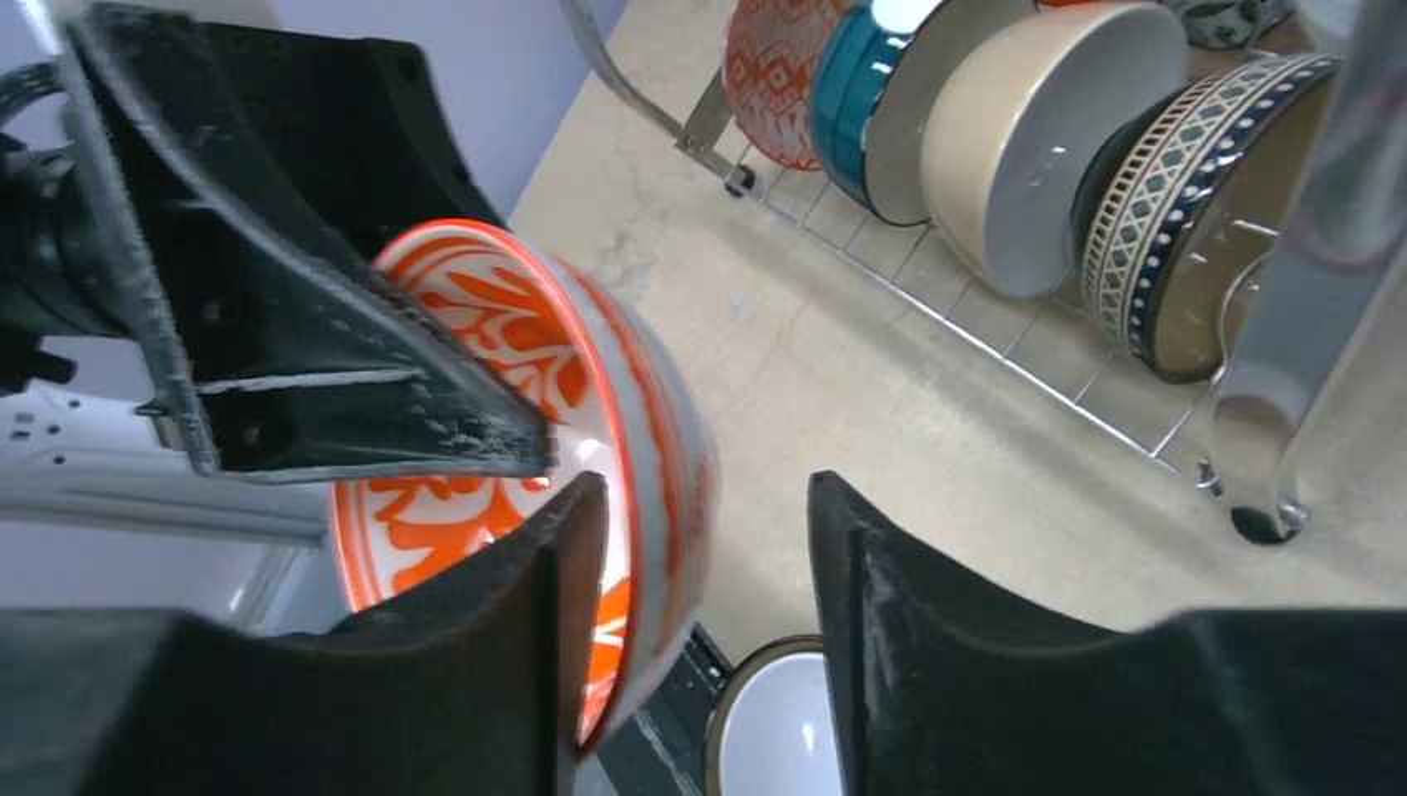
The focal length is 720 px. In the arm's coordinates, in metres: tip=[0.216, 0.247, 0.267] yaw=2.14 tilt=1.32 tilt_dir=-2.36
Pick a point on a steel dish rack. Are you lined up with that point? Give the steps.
Steel dish rack: pixel (1336, 266)
Going straight down, the gripper lands at: (1064, 586)
Error right in the image ≈ 0.110 m
Error up in the image ≈ 0.035 m
Image right, in the arm's axes = (cos(yaw), sin(yaw)) = (cos(2.14), sin(2.14)) = (-0.539, 0.842)
Image up, in the arm's axes = (-sin(yaw), cos(yaw)) = (-0.842, -0.539)
Move = error right × image right + error up × image up = 0.110 × (-0.539, 0.842) + 0.035 × (-0.842, -0.539) = (-0.089, 0.074) m
New position = tip + move = (0.216, 0.247) + (-0.089, 0.074) = (0.127, 0.321) m
Distance to move = √((-0.089)² + 0.074²) = 0.116 m
Lined up (within 0.02 m)? 0.116 ≥ 0.02, so no
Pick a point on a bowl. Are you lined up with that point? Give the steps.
Bowl: pixel (530, 314)
Going straight down, the gripper lands at: (1064, 586)
Error right in the image ≈ -0.035 m
Error up in the image ≈ 0.042 m
Image right, in the arm's axes = (cos(yaw), sin(yaw)) = (cos(2.14), sin(2.14)) = (-0.539, 0.842)
Image up, in the arm's axes = (-sin(yaw), cos(yaw)) = (-0.842, -0.539)
Move = error right × image right + error up × image up = -0.035 × (-0.539, 0.842) + 0.042 × (-0.842, -0.539) = (-0.016, -0.052) m
New position = tip + move = (0.216, 0.247) + (-0.016, -0.052) = (0.200, 0.195) m
Distance to move = √((-0.016)² + (-0.052)²) = 0.054 m
Lined up (within 0.02 m)? 0.054 ≥ 0.02, so no
